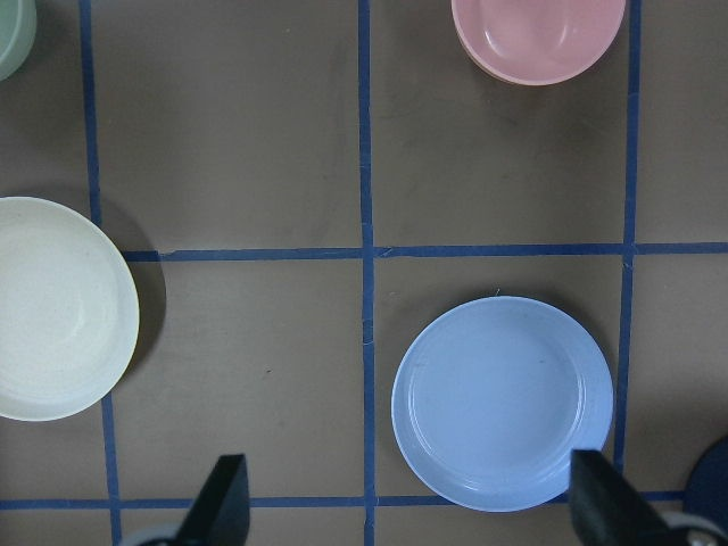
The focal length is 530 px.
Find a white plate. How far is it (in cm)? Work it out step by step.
Location: (57, 308)
Edge pixels: (69, 208), (69, 415)
Size in pixels = 415 - 208 = 207 px
True size: about 18.7 cm
Distance from the camera = focal length * true size / size in pixels = 530 * 18.7 / 207 = 47.9 cm
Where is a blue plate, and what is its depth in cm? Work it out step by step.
Location: (501, 404)
Edge pixels: (427, 487), (573, 318)
Size in pixels = sqrt((573 - 427)^2 + (487 - 318)^2) = 223 px
True size: about 20.3 cm
Distance from the camera = focal length * true size / size in pixels = 530 * 20.3 / 223 = 48.2 cm
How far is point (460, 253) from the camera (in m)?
0.482
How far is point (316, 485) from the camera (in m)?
0.507
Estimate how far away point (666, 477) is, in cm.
50.6
